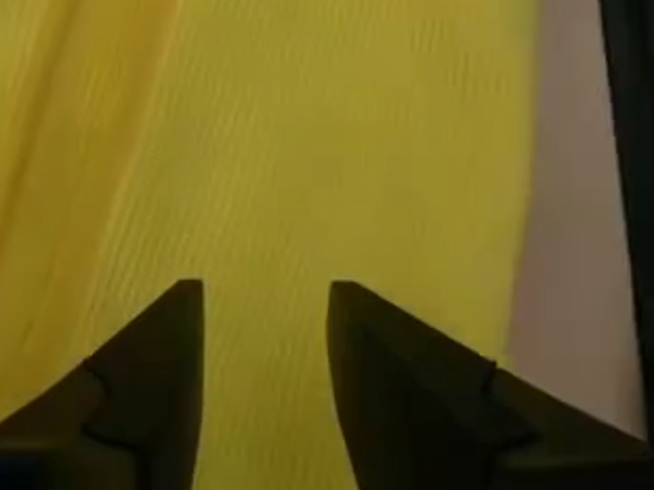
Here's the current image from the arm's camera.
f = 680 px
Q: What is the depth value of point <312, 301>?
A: 0.14 m
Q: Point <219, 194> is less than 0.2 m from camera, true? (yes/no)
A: yes
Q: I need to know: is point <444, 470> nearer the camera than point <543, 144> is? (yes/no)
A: yes
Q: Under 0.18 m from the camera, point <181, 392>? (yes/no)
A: yes
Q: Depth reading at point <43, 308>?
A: 0.12 m
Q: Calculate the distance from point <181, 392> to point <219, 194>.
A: 0.07 m
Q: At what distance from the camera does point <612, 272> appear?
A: 0.18 m
